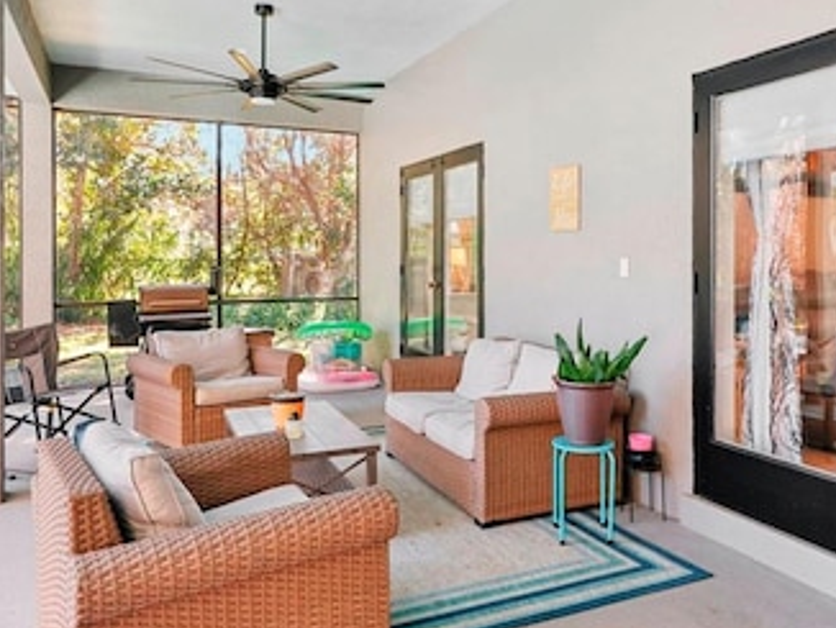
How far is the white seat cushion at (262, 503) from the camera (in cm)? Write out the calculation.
Endpoints: (204, 519), (303, 490)
Actual size ≈ 36.5 cm
Size in the image = sqrt((303 - 204)^2 + (519 - 490)^2) = 103 px
Focal length ≈ 710 px
Depth = focal length * actual size / size in the image = 710 * 36.5 / 103 = 251.6 cm
